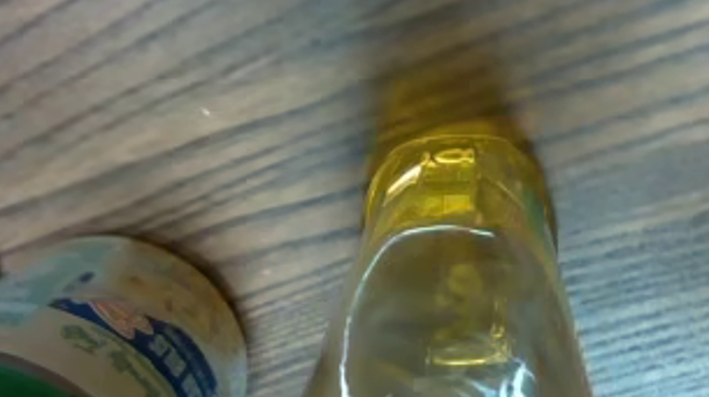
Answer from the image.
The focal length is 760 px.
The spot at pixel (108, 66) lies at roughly 188 millimetres from the camera.
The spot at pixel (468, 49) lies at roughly 171 millimetres from the camera.
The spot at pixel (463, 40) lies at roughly 171 millimetres from the camera.
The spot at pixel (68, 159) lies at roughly 197 millimetres from the camera.
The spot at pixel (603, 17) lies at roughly 164 millimetres from the camera.
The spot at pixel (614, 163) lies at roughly 173 millimetres from the camera.
